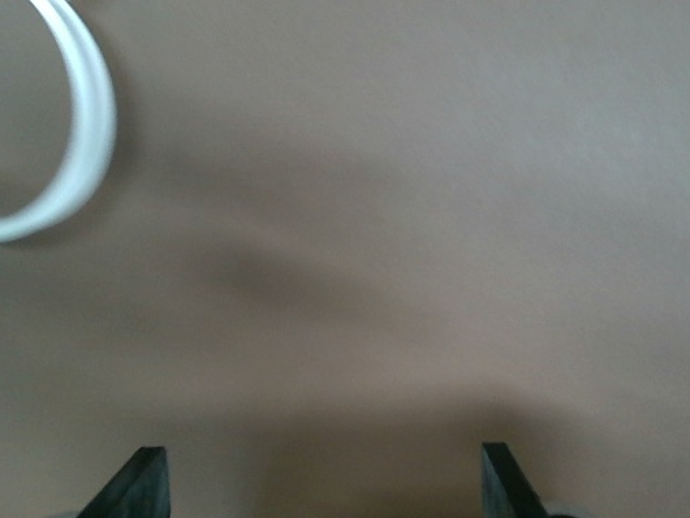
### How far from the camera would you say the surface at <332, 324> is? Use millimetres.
336 mm

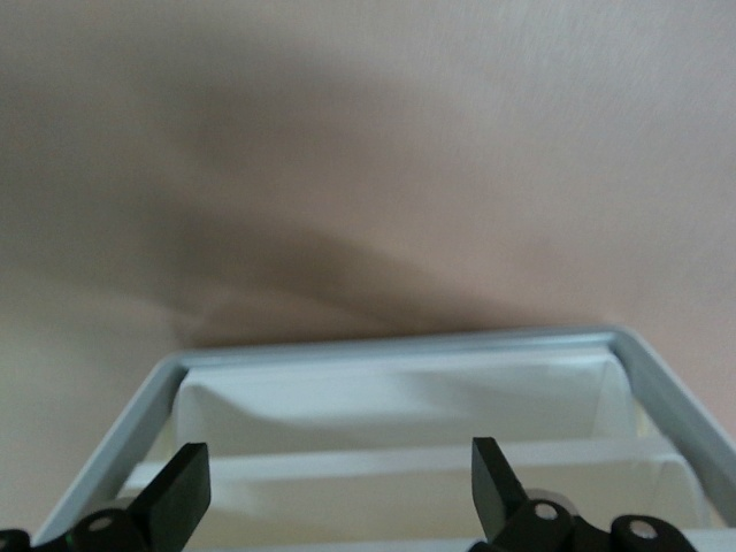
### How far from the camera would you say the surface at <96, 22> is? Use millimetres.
197 mm

